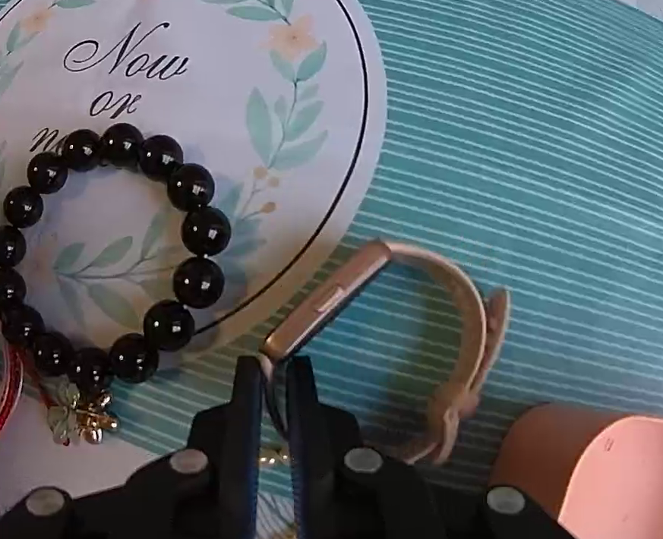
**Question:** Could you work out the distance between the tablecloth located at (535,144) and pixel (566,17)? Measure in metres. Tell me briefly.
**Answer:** As the crow flies, the tablecloth located at (535,144) to pixel (566,17) is 0.072 m.

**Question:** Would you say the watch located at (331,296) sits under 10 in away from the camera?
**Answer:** yes

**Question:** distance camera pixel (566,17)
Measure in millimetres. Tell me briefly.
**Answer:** The distance between the lens and pixel (566,17) is 161 mm.

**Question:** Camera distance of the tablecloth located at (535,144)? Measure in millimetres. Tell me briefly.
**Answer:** The camera sees the tablecloth located at (535,144) at a depth of 150 mm.

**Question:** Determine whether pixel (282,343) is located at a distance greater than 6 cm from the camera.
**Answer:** yes

